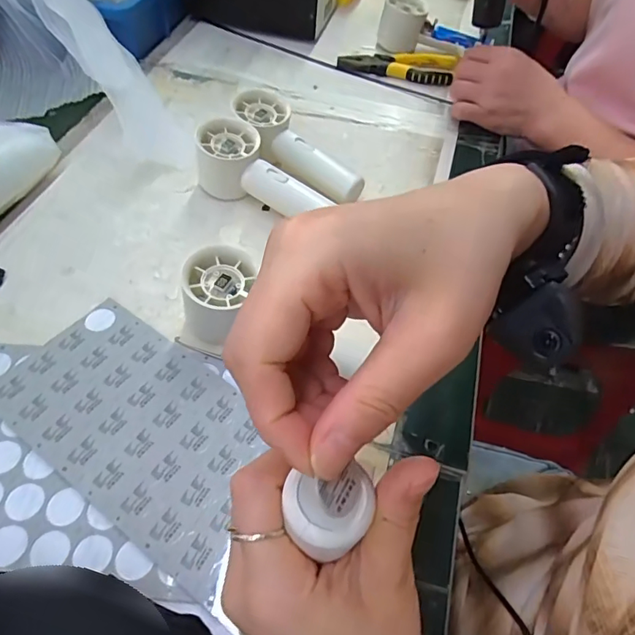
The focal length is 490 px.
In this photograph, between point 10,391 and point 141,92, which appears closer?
point 10,391

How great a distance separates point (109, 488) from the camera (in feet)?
1.005

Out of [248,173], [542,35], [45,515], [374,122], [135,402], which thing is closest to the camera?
[45,515]

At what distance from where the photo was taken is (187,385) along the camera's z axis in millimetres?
347

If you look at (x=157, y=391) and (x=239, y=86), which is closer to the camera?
(x=157, y=391)

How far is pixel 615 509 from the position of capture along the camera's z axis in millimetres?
229

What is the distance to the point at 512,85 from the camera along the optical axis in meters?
0.522

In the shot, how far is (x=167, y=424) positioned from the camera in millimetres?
330

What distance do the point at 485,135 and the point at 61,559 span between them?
54.9cm

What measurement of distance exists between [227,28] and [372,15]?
0.682 ft

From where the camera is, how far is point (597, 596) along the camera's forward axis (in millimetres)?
211

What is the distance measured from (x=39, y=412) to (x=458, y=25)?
752 millimetres

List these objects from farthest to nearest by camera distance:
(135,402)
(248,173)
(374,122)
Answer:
(374,122) → (248,173) → (135,402)

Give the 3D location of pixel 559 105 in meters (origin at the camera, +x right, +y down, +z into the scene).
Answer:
(0.253, -0.222, 0.515)

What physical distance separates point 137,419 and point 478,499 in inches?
11.16

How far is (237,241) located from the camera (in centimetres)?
43.4

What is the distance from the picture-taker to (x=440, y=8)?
774 mm

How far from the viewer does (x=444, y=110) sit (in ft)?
1.908

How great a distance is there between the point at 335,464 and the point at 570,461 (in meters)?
1.101

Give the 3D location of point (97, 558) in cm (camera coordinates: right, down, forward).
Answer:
(-12.8, 14.0, 28.6)

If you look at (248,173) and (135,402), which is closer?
(135,402)

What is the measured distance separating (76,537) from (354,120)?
48.2 centimetres

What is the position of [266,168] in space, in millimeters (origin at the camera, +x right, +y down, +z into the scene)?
(-45, -133, 438)
